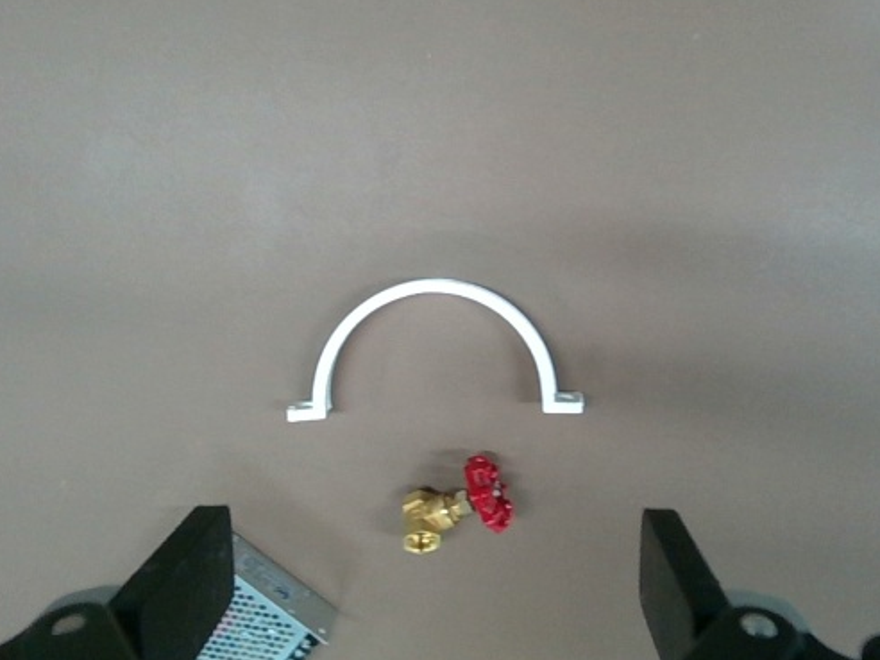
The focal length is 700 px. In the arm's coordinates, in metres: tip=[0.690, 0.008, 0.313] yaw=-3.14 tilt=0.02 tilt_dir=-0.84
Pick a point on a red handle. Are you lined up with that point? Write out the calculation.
Red handle: at (489, 494)
Spot straight below the gripper: (473, 342)
Error right in the picture ≈ 0.010 m
Error up in the picture ≈ -0.095 m
Picture right, in the arm's axes = (cos(yaw), sin(yaw)) = (cos(-3.14), sin(-3.14)) = (-1.000, -0.002)
Picture up, in the arm's axes = (-sin(yaw), cos(yaw)) = (0.002, -1.000)
Move = error right · picture right + error up · picture up = 0.010 · (-1.000, -0.002) + (-0.095) · (0.002, -1.000) = (-0.010, 0.095) m
Goal = tip + move = (0.690, 0.008) + (-0.010, 0.095) = (0.680, 0.103) m
Length of the move = √((-0.010)² + 0.095²) = 0.096 m
Lined up (within 0.02 m)? 0.096 ≥ 0.02, so no
